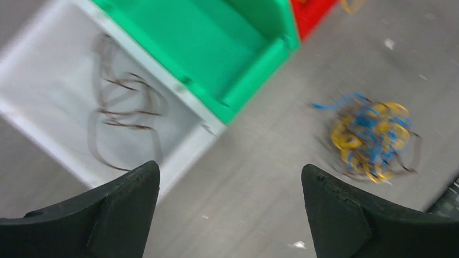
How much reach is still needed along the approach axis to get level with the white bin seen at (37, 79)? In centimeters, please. around 12.1 centimeters
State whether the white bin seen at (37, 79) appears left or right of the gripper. left
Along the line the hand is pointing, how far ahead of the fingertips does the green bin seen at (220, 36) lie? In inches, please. around 7.7 inches
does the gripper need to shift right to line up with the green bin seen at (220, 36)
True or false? false
